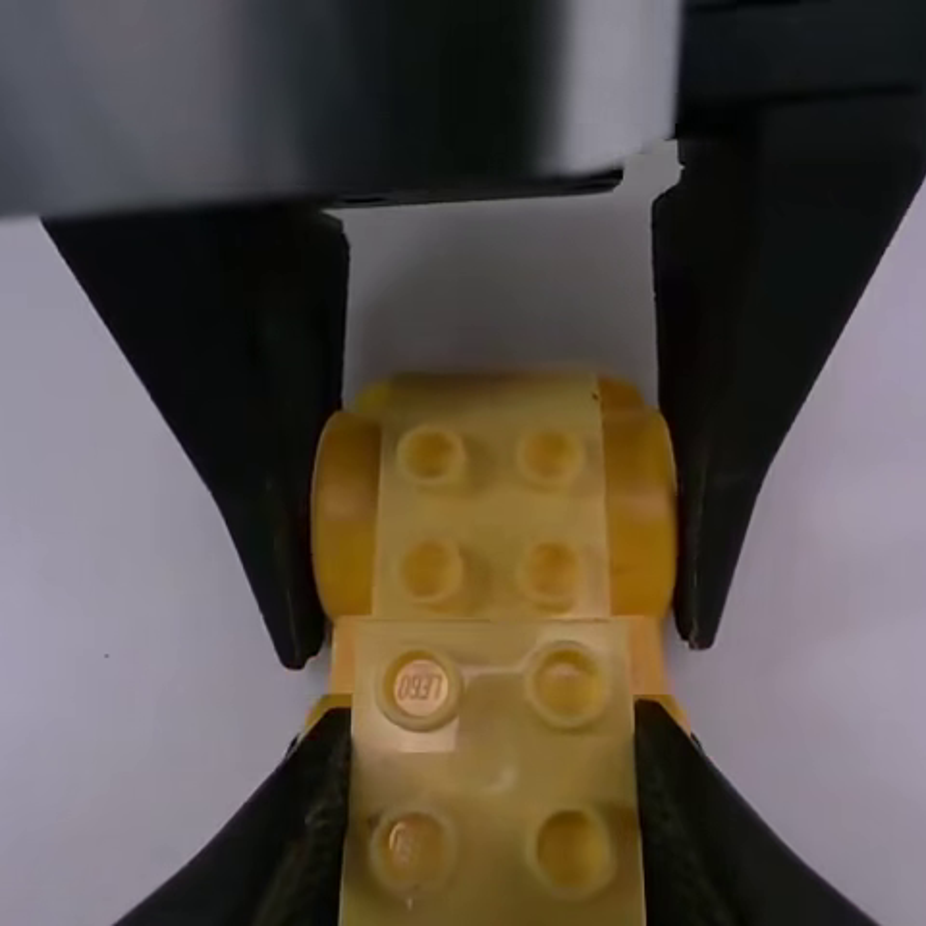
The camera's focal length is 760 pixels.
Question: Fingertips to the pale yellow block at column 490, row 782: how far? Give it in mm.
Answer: 12

